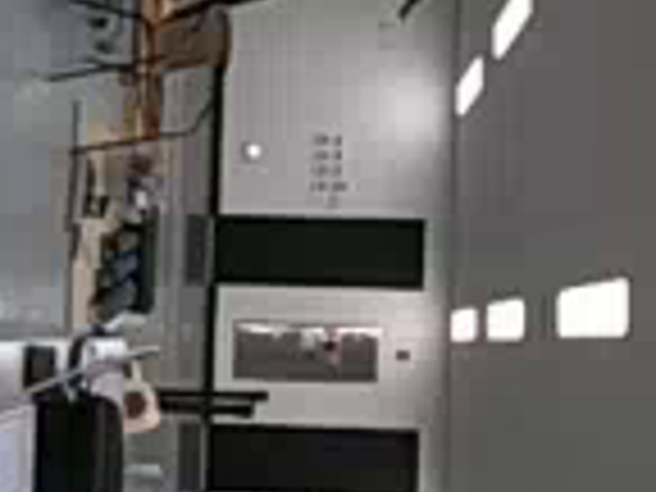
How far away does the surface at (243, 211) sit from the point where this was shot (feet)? 28.4
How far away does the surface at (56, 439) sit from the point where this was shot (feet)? 4.8
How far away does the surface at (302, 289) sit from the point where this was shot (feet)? 28.7
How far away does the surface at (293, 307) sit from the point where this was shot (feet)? 28.6
